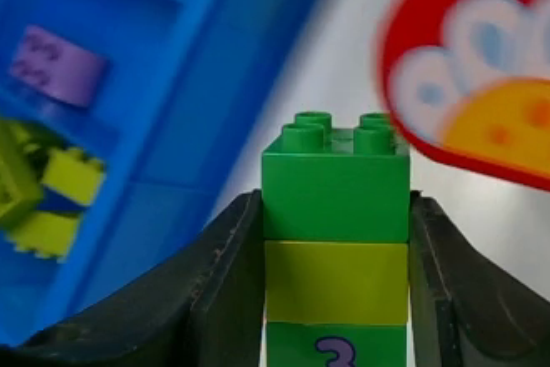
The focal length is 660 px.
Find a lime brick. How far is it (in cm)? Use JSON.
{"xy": [320, 281], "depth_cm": 14.2}
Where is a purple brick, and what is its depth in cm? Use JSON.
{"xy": [50, 64], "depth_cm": 37.0}
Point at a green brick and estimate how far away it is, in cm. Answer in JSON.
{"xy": [317, 362], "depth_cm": 14.5}
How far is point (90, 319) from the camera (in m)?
0.080
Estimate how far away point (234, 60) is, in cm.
30.9
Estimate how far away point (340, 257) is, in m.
0.140
